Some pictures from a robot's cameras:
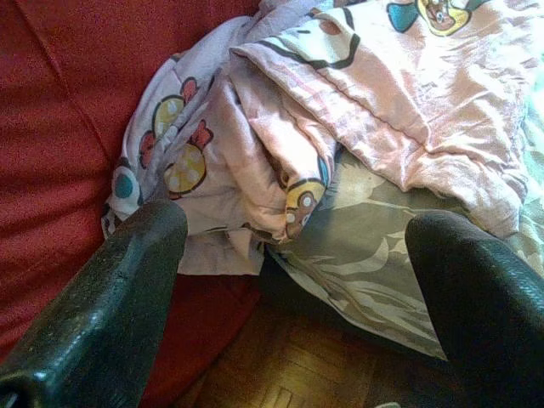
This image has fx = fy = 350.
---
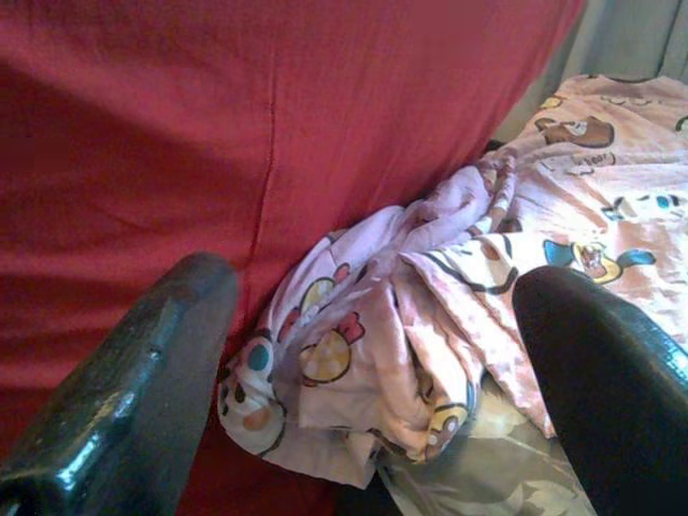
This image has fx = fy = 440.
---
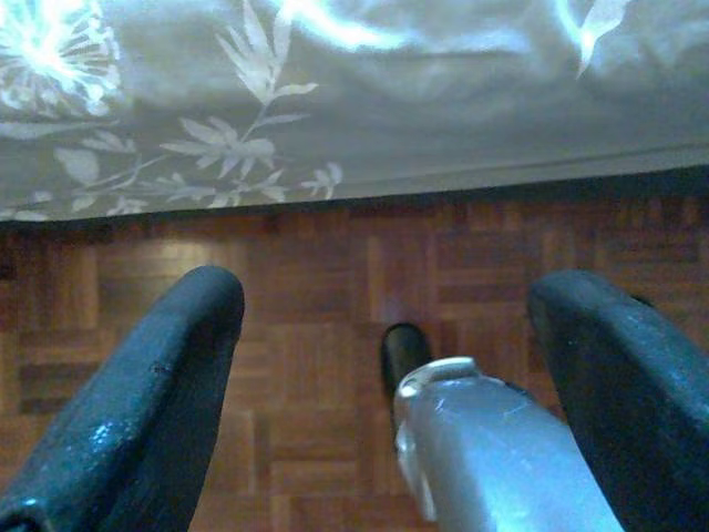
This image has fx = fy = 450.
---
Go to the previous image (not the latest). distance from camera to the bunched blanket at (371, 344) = 44.5 cm
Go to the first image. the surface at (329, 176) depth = 34.4 cm
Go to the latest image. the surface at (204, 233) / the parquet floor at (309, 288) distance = 17.3 cm
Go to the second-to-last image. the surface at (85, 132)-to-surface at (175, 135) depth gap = 3.6 cm
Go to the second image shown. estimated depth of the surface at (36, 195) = 20.5 cm
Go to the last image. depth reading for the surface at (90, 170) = 35.4 cm
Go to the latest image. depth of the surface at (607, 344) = 7.3 cm
